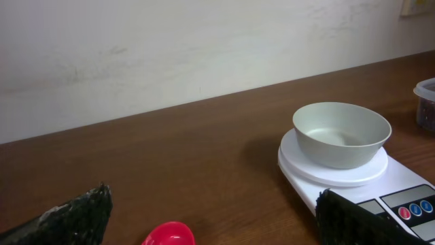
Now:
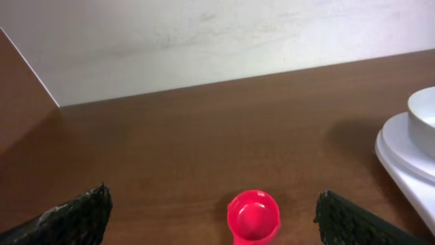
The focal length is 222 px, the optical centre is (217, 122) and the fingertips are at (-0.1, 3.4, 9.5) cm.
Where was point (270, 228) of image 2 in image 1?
out of view
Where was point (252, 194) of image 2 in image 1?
[168, 227]
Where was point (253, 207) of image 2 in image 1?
[171, 241]
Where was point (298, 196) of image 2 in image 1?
[216, 219]
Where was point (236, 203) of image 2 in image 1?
[151, 240]
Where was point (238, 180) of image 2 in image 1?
[159, 211]
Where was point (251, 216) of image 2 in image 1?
out of view
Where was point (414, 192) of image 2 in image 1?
[306, 194]
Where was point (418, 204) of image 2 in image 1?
[310, 204]
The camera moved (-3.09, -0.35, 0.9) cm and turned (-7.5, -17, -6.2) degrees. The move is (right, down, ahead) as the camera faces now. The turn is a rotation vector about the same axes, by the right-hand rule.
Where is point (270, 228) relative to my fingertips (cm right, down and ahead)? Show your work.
Same point in image 1: out of view, so can't triangulate
Depth ≈ 24.8 cm
Right of the camera = (x - centre x) · depth / focal length = (270 - 217) · 24.8 / 222 = 5.9 cm
Down from the camera = (y - centre y) · depth / focal length = (228 - 122) · 24.8 / 222 = 11.8 cm
From the fingertips = (right, down, depth) - fingertips = (5.9, 11.8, 24.8) - (-0.1, 3.4, 9.5) = (6.0, 8.4, 15.3) cm
Between the fingers? no
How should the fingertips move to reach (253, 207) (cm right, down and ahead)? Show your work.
Same point in image 1: (171, 241)
Lens distortion: small
Corrected for the turn = (171, 241) rotated by (7.5, 17, 6.2) degrees = (228, 202)
Shift in x = 228 - 253 = -25 px
Pixels from centre = 228 - 217 = 11 px
Depth = (focal length · move right - pixels from centre · move ahead) / shift = (222 · (-3.09) - 11 · 0.9) / (-25) = (-685.98 - 9.9) / (-25) = -695.88 / (-25) = 27.8 cm
Right of the camera = (x - centre x) · depth / focal length = (253 - 217) · 27.8 / 222 = 4.5 cm
Down from the camera = (y - centre y) · depth / focal length = (207 - 122) · 27.8 / 222 = 10.6 cm
From the fingertips = (right, down, depth) - fingertips = (4.5, 10.6, 27.8) - (-0.1, 3.4, 9.5) = (4.6, 7.2, 18.3) cm
Between the fingers? no
